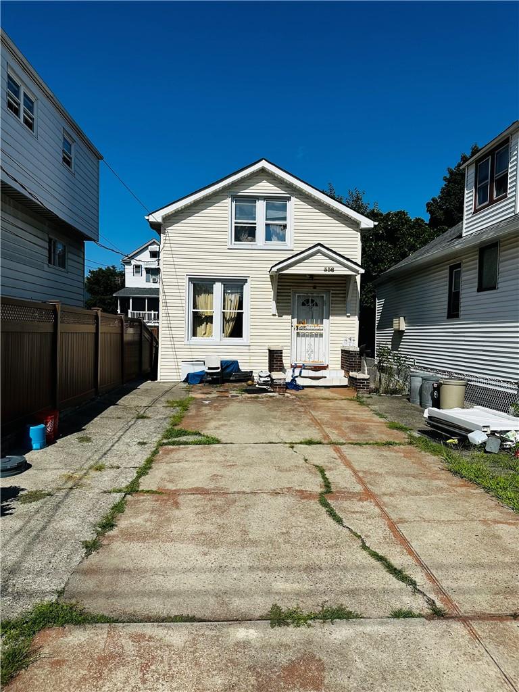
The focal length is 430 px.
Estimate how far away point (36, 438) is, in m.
5.992
